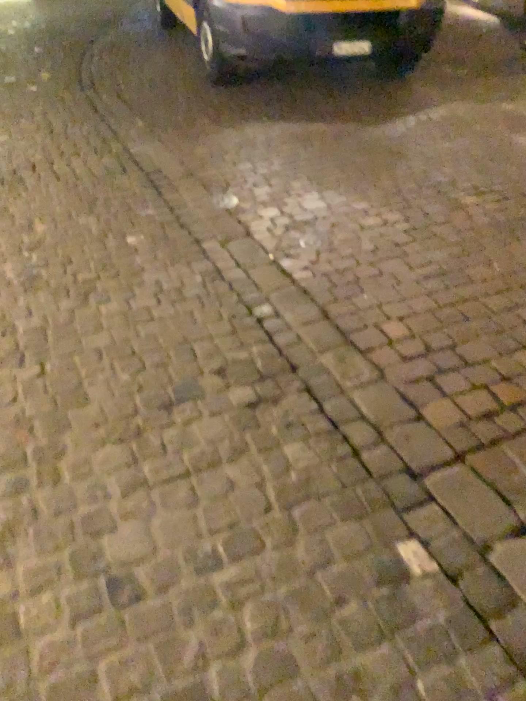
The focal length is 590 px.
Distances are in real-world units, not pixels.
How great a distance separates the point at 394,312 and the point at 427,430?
2.11 ft

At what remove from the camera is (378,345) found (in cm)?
211

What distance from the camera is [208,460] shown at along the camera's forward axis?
1.66 m

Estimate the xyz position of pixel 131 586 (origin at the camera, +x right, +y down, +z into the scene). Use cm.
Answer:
(-30, 55, 133)

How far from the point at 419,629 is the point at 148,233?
2241mm

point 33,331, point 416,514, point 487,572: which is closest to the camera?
point 487,572

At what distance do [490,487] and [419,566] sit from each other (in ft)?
1.10

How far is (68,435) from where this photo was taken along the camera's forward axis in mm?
1742

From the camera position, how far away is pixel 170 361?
6.69 feet

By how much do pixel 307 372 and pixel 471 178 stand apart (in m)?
2.06

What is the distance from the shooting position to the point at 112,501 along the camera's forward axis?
5.04 ft

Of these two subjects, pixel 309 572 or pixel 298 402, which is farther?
pixel 298 402

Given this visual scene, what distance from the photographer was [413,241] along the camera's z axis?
277 cm

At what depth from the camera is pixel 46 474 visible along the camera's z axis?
1617mm

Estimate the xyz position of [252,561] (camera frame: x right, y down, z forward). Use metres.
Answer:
(-0.02, 0.52, 1.39)

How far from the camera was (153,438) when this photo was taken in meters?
1.73

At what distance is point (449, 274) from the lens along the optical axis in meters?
2.50

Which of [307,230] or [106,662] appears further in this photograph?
[307,230]

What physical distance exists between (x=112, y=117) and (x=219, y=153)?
1.38m

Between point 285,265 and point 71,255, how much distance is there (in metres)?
1.00

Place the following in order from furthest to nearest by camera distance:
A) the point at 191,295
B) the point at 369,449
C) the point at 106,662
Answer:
the point at 191,295, the point at 369,449, the point at 106,662

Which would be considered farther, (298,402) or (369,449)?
(298,402)

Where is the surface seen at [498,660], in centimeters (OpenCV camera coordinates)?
(49, 65, 121)
